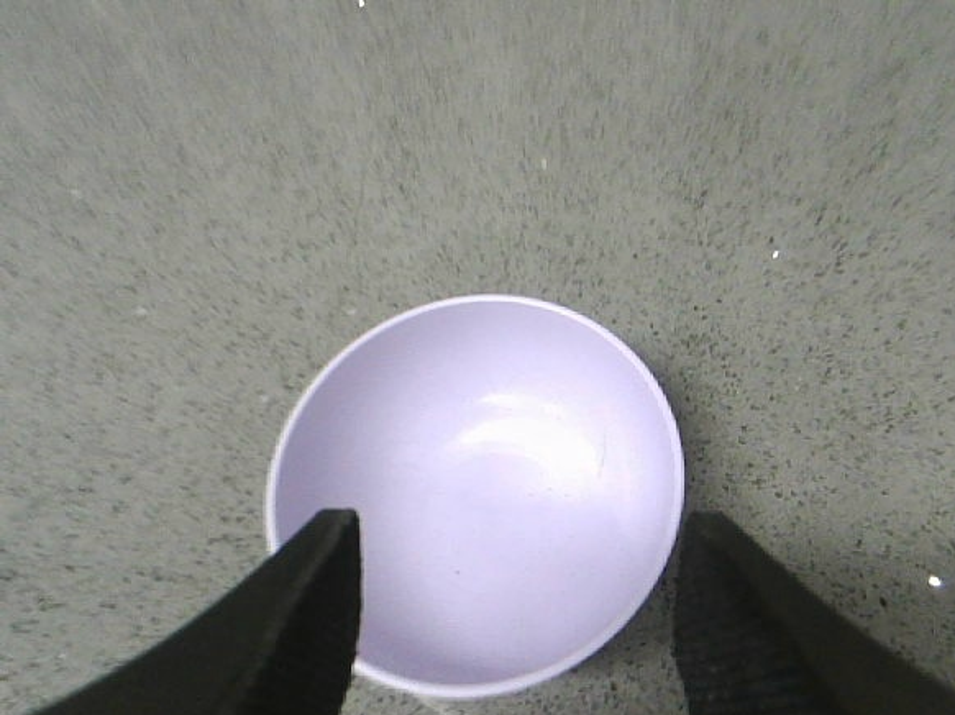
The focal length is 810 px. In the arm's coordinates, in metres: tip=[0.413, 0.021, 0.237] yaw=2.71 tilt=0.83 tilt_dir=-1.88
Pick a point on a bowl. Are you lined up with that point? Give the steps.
Bowl: pixel (498, 438)
Spot straight below the gripper: (571, 663)
Offset right in the picture ≈ -0.030 m
Offset up in the picture ≈ 0.087 m
Picture right, in the arm's axes = (cos(yaw), sin(yaw)) = (cos(2.71), sin(2.71)) = (-0.908, 0.418)
Picture up, in the arm's axes = (-sin(yaw), cos(yaw)) = (-0.418, -0.908)
Move = offset right · picture right + offset up · picture up = -0.030 · (-0.908, 0.418) + 0.087 · (-0.418, -0.908) = (-0.009, -0.092) m
Target = tip + move = (0.413, 0.021) + (-0.009, -0.092) = (0.404, -0.071) m
Distance to move = √((-0.009)² + (-0.092)²) = 0.092 m
Lined up (within 0.02 m)? 0.092 ≥ 0.02, so no
